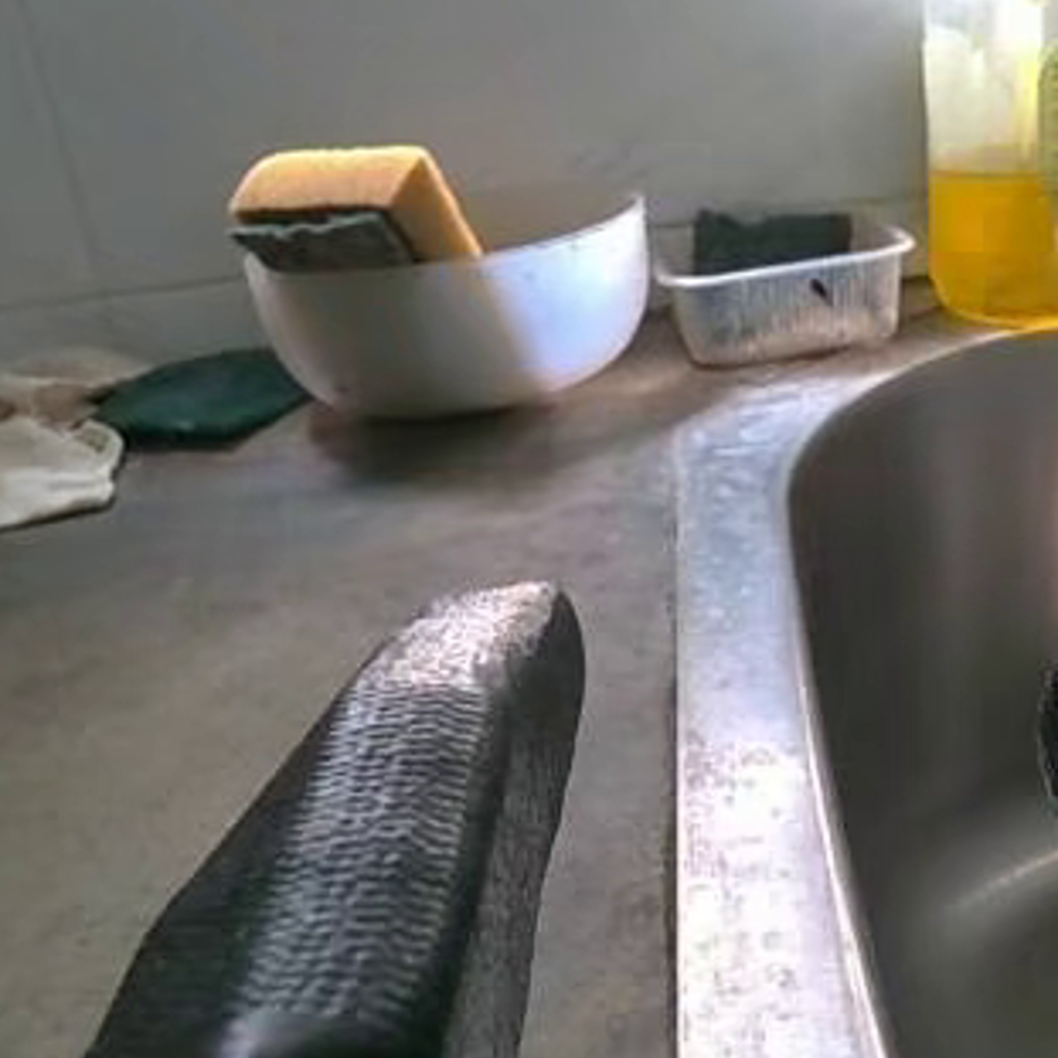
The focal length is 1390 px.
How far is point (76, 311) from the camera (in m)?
0.571
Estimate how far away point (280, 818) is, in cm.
6.7
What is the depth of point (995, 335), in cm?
49.1
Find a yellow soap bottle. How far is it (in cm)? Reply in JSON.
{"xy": [1032, 56], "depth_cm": 46.5}
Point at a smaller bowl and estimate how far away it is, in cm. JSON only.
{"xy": [501, 328], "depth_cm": 44.5}
